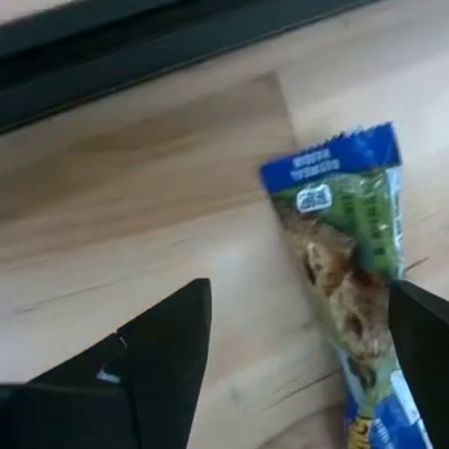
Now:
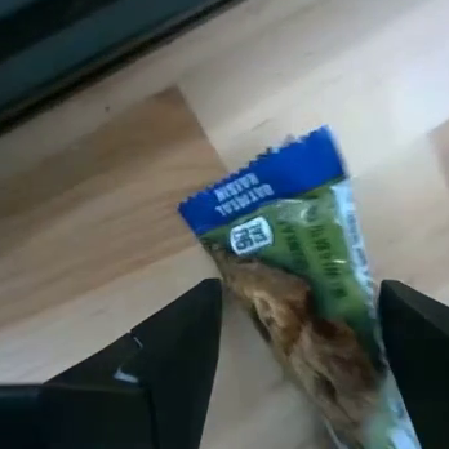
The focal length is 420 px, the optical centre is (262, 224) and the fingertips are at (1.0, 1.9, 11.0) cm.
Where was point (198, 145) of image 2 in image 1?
[280, 122]
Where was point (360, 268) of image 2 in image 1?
[396, 236]
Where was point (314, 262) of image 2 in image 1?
[362, 225]
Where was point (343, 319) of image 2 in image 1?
[379, 272]
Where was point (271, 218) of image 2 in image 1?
[334, 187]
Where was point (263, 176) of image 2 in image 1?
[335, 152]
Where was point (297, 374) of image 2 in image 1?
[331, 313]
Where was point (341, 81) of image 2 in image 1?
[396, 92]
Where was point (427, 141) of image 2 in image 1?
out of view
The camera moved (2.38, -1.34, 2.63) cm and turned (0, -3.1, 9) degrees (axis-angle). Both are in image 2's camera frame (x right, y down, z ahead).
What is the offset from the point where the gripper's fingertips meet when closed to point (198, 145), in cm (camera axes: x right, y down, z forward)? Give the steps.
In image 1: (280, 122)
Lens distortion: small
Corrected for the turn = (280, 122) rotated by (0, 3.1, -9) degrees = (286, 118)
Shift in x = 286 − 198 = 88 px
Pixels from centre = 286 − 262 = 24 px
Depth = (focal length × move right − pixels from centre × move ahead) ÷ shift = (420 × 2.38 − 24 × 2.63) ÷ 88 = (999.6 − 63.12) ÷ 88 = 936.48 ÷ 88 = 10.6 cm
Right of the camera = (x − centre x) × depth ÷ focal length = (198 − 262) × 10.6 ÷ 420 = -1.6 cm
Down from the camera = (y − centre y) × depth ÷ focal length = (145 − 224) × 10.6 ÷ 420 = -2.0 cm
From the fingertips = (right, down, depth) − fingertips = (-1.6, -2.0, 10.6) − (1.0, 1.9, 11.0) = (-2.6, -3.9, -0.4) cm
If I closed now, would that point be between the fingertips? no
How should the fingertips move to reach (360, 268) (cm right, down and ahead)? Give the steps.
In image 1: (396, 236)
Lens distortion: small
Corrected for the turn = (396, 236) rotated by (0, 3.1, -9) degrees = (422, 213)
Shift in x = 422 − 360 = 62 px
Pixels from centre = 422 − 262 = 160 px
Depth = (focal length × move right − pixels from centre × move ahead) ÷ shift = (420 × 2.38 − 160 × 2.63) ÷ 62 = (999.6 − 420.8) ÷ 62 = 578.8 ÷ 62 = 9.3 cm
Right of the camera = (x − centre x) × depth ÷ focal length = (360 − 262) × 9.3 ÷ 420 = 2.2 cm
Down from the camera = (y − centre y) × depth ÷ focal length = (268 − 224) × 9.3 ÷ 420 = 1.0 cm
From the fingertips = (right, down, depth) − fingertips = (2.2, 1.0, 9.3) − (1.0, 1.9, 11.0) = (1.2, -0.9, -1.7) cm
If I closed now, would that point be between the fingertips? maybe
